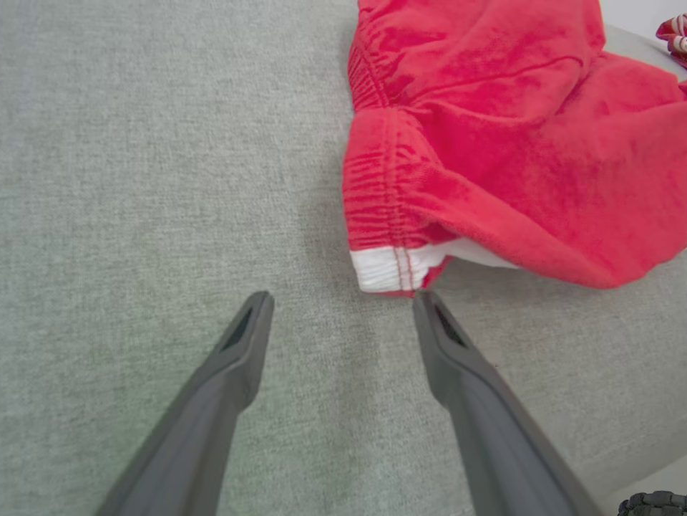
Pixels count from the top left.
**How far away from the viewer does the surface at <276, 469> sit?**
10.3 centimetres

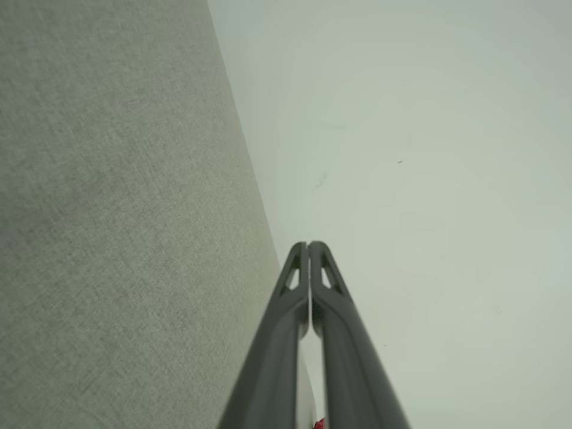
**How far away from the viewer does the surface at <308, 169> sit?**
61.1 centimetres

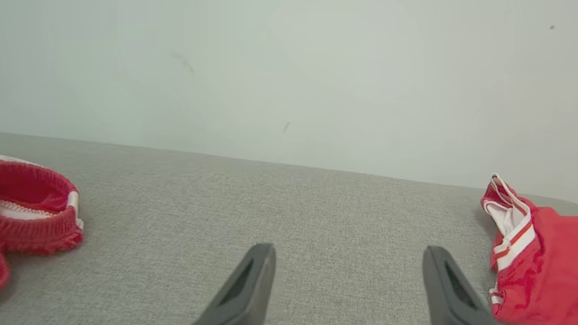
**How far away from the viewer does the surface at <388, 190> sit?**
40.0 centimetres

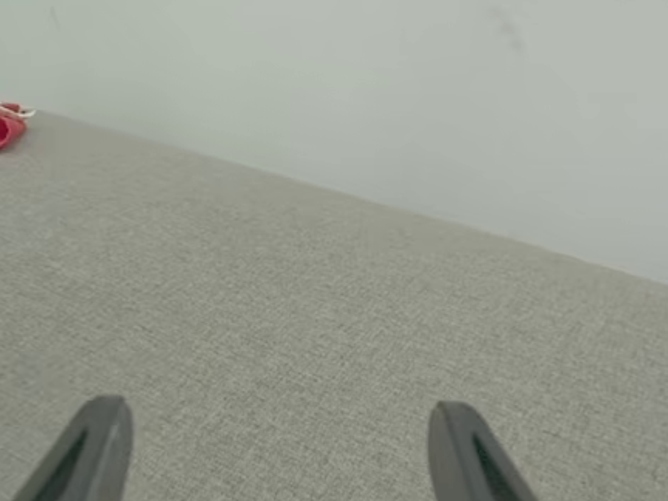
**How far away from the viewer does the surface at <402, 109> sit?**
61.7 centimetres

